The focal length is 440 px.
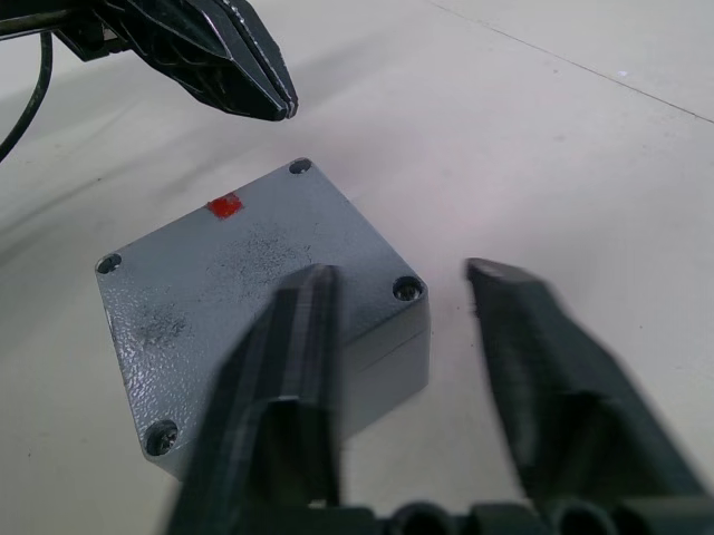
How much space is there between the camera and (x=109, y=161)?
0.805ft

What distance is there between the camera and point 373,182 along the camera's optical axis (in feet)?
0.673

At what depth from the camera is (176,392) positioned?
10.1 cm

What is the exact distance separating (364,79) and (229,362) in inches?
8.85

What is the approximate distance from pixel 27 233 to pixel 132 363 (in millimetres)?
163

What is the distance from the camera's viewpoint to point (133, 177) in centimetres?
23.4

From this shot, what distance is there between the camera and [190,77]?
0.135 metres

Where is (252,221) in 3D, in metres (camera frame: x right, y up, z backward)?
(-0.031, 0.013, -0.130)

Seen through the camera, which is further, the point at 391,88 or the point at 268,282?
the point at 391,88

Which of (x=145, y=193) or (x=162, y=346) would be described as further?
(x=145, y=193)

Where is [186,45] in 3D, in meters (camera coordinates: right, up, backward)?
(-0.048, 0.061, -0.121)

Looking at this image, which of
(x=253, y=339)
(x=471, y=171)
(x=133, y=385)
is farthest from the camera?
(x=471, y=171)

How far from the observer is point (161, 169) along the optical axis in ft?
0.768

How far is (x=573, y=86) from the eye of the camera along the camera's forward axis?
0.229 m

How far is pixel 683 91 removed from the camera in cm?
21.4

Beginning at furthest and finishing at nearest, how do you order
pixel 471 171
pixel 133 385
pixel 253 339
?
pixel 471 171, pixel 133 385, pixel 253 339

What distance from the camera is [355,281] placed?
0.111 meters

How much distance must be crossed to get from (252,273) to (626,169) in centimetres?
16.7

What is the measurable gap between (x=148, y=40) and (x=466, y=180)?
0.440 feet

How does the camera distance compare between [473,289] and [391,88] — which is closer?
[473,289]

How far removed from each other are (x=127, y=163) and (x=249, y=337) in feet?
0.684

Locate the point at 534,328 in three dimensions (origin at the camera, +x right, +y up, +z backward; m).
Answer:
(0.028, -0.010, -0.070)

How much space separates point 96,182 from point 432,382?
0.209 m
